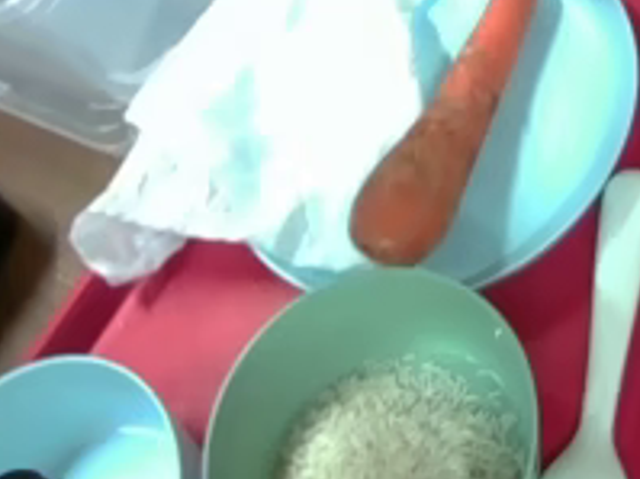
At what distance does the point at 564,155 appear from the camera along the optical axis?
41.5 centimetres

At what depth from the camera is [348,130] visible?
1.538ft

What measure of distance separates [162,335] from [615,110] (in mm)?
213

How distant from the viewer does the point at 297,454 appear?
0.401 m

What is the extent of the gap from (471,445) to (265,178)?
153mm

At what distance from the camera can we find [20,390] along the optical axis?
1.423ft

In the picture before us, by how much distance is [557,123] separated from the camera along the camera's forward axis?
42.2 centimetres

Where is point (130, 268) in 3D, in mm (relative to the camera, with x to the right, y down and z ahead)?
(-76, 11, 472)

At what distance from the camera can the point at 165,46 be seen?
1.736ft

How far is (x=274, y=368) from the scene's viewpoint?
39.7 centimetres

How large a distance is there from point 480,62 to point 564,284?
0.098 m

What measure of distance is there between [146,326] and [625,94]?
22.6 cm

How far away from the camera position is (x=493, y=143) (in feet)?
1.407

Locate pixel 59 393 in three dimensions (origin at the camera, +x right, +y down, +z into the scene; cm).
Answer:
(-9.4, 5.7, 43.4)

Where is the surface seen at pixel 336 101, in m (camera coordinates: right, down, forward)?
(0.009, -0.062, 0.472)

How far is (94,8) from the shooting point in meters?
0.478

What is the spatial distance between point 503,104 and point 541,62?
0.026 metres

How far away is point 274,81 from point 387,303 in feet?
0.433
